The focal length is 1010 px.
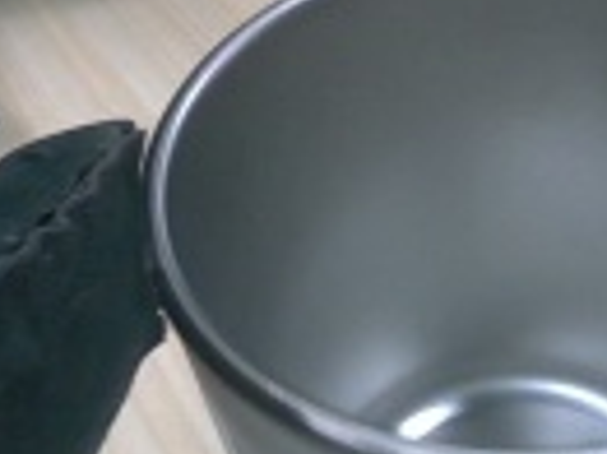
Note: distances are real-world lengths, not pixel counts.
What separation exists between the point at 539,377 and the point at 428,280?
2.9 centimetres

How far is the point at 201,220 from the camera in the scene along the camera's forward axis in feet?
0.423

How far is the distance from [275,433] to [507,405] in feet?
0.310

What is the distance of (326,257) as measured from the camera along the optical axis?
0.528 ft

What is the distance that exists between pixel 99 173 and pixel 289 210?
0.210ft

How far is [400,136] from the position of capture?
157 millimetres

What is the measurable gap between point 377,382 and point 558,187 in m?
0.045

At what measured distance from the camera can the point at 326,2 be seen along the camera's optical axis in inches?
5.46

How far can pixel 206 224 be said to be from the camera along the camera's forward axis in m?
0.130

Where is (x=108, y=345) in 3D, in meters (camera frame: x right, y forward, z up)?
(-0.016, 0.091, -0.010)

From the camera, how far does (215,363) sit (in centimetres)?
9.4

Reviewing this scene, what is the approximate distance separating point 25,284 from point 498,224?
106 millimetres

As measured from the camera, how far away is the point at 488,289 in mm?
175

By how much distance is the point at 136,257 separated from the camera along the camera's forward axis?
3.80 inches

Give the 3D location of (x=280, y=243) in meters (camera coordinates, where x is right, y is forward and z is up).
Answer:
(-0.003, 0.151, -0.002)

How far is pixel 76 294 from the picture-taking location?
84mm

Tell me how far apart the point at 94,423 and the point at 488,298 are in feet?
0.328

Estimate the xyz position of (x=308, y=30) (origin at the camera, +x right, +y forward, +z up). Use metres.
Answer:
(0.001, 0.139, 0.027)
